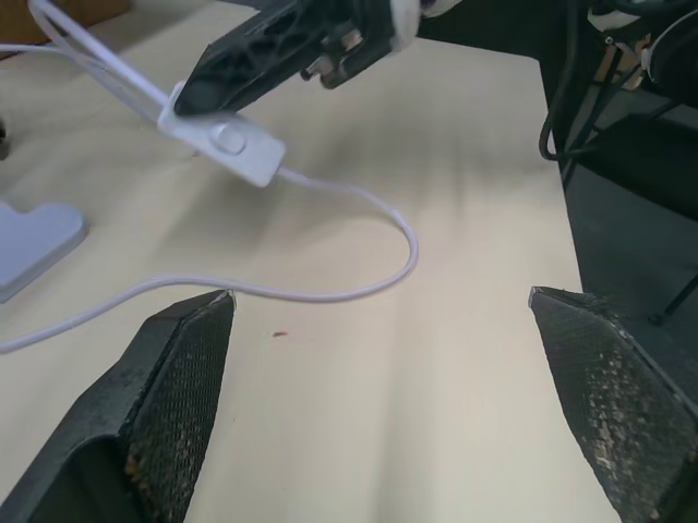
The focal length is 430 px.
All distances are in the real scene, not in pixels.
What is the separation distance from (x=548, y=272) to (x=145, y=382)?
24.7cm

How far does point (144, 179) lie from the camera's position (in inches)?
11.08

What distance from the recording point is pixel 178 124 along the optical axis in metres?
0.199

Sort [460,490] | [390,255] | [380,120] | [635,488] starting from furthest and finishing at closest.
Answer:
1. [380,120]
2. [390,255]
3. [460,490]
4. [635,488]

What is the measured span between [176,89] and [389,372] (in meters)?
0.167

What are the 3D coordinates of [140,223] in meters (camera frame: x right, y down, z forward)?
(-0.123, -0.023, 0.251)

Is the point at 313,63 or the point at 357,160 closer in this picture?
the point at 313,63

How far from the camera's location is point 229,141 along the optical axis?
0.206 metres

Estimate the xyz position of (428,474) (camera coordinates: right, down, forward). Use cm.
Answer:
(3.2, 8.5, 17.0)

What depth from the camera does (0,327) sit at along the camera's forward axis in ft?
0.641

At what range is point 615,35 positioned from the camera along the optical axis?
0.287 meters

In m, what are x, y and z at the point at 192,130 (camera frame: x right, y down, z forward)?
(-0.073, -0.062, 0.201)

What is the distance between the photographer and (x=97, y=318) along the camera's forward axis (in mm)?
203

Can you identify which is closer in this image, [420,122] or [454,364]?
[454,364]

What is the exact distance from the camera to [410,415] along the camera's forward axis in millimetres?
187

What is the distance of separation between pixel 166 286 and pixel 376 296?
110 millimetres

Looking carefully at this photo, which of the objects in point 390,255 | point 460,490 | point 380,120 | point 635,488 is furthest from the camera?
point 380,120

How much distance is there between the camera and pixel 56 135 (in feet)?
1.021

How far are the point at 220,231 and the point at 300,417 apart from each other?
0.125 metres

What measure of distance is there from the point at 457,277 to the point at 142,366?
0.206 meters

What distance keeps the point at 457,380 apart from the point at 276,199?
0.159 meters

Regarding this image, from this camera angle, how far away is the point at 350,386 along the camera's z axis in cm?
19.4
